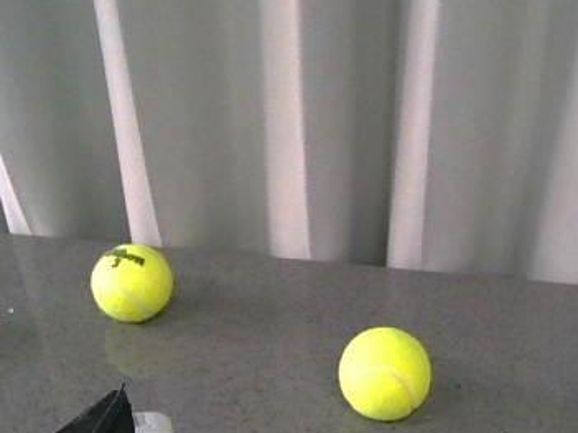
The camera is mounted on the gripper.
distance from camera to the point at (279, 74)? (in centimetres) The depth is 61.1 centimetres.
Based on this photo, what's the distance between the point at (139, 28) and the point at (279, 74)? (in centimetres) My estimate is 12.9 centimetres.
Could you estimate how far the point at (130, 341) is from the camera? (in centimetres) It's about 56.9 centimetres away.
